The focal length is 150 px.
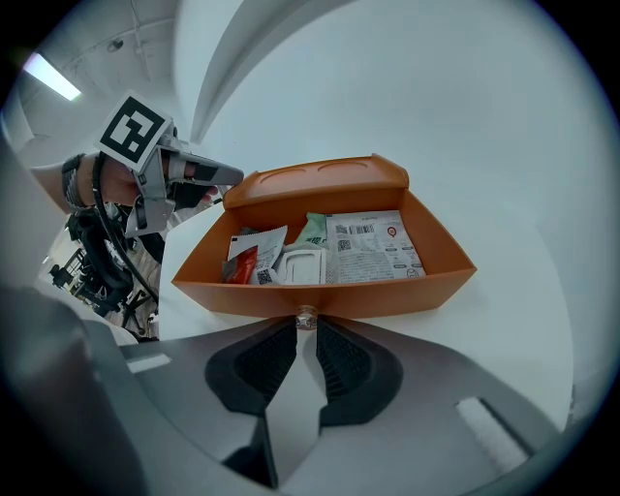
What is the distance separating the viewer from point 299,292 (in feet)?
0.332

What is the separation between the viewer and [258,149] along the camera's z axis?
0.837 meters

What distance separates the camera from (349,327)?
3.25 inches

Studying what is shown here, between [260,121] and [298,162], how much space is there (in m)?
0.381

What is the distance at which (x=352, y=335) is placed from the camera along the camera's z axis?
0.237 feet

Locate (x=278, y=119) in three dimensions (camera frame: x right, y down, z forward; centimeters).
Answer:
(-15.6, -61.2, 56.7)

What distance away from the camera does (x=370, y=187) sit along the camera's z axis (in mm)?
154

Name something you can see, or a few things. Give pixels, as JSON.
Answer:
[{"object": "small clear knob", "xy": [307, 317]}]

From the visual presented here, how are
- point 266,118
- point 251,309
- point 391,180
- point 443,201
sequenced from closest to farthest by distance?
point 251,309 → point 391,180 → point 443,201 → point 266,118

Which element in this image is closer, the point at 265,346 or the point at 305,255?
the point at 265,346

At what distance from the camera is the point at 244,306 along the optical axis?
0.122m

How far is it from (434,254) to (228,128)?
5.169ft

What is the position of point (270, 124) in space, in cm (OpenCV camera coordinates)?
(-21.0, -63.9, 62.2)

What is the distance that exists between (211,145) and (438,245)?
2.501 metres

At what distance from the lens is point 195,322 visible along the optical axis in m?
0.134

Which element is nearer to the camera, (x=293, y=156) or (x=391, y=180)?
(x=391, y=180)

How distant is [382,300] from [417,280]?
0.030 metres

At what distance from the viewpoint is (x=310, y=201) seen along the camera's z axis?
0.174 meters
